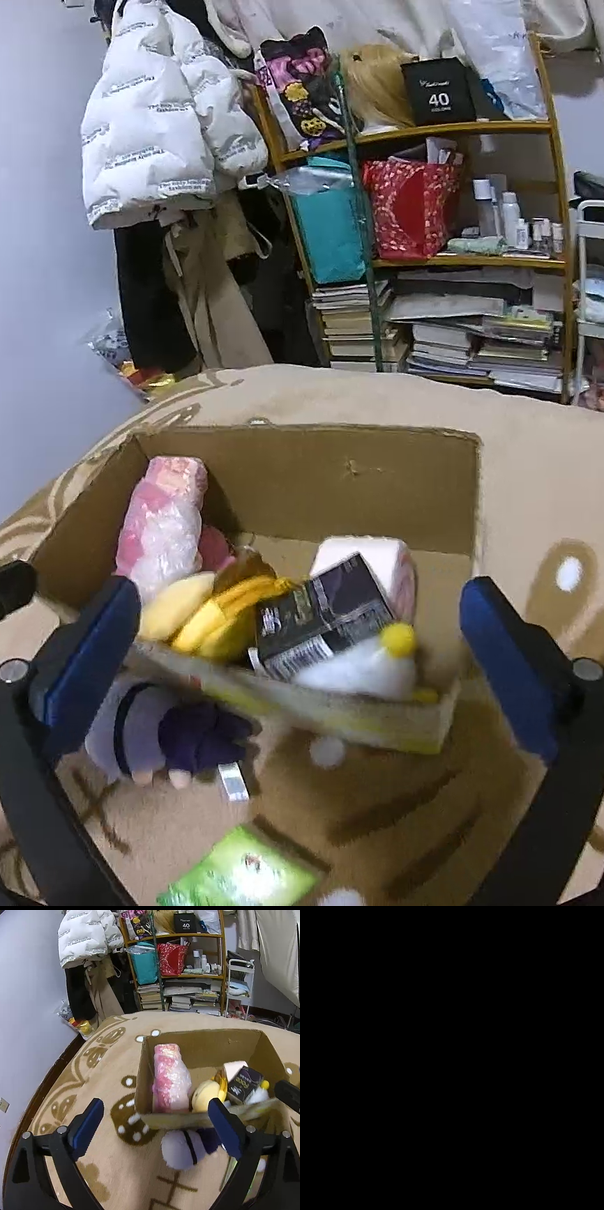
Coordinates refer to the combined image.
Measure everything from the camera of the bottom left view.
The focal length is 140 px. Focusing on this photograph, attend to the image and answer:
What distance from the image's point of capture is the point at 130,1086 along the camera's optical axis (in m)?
0.315

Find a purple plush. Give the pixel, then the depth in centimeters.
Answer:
(181,1147), 17.8 centimeters

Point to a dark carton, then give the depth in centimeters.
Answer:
(244, 1083), 18.8 centimeters

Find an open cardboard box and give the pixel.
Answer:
(204, 1046)

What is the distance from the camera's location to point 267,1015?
1.023m

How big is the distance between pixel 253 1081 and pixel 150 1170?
0.759 ft

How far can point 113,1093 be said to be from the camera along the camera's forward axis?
0.309 metres

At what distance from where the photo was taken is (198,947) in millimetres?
844

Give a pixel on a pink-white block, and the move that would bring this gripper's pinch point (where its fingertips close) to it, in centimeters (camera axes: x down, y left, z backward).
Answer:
(235, 1068), offset (-2.0, -15.5, -10.4)

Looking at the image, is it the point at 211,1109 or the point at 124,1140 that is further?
the point at 124,1140

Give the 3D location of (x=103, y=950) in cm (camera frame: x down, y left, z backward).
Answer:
(-62.6, 27.3, -61.0)

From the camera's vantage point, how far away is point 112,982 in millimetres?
985

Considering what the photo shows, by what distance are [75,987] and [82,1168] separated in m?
1.031

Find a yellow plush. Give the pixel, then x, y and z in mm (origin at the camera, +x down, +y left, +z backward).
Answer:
(204, 1092), at (46, -77, -188)

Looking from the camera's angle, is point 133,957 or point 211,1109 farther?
point 133,957

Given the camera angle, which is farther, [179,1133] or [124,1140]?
[124,1140]

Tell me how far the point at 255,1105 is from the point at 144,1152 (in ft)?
0.658

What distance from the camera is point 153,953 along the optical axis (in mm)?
746

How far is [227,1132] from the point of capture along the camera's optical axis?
7.0 centimetres

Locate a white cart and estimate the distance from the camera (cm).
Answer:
(238,986), 78.5 cm

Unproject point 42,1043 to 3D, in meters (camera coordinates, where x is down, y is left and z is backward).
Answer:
(-0.129, 0.845, -0.876)

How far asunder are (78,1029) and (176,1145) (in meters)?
1.150

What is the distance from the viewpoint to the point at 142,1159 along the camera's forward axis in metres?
0.212
